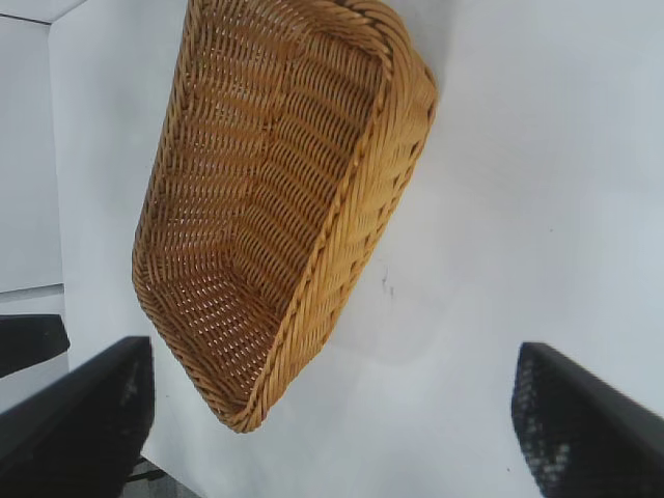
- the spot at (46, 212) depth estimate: 28 in.
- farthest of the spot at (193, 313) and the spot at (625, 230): The spot at (193, 313).
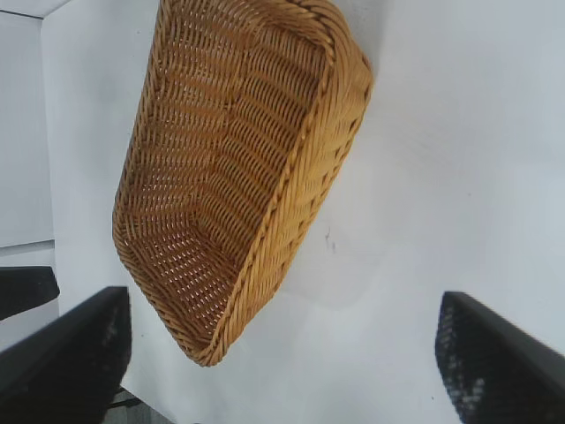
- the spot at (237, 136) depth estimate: 16 in.
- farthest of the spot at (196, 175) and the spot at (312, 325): The spot at (196, 175).
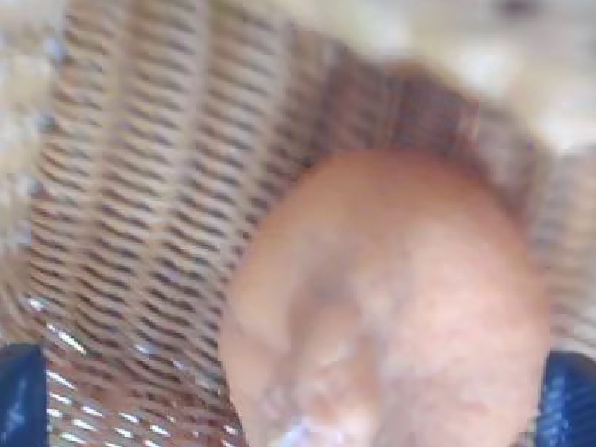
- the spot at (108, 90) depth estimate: 9 in.
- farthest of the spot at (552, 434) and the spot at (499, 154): The spot at (499, 154).
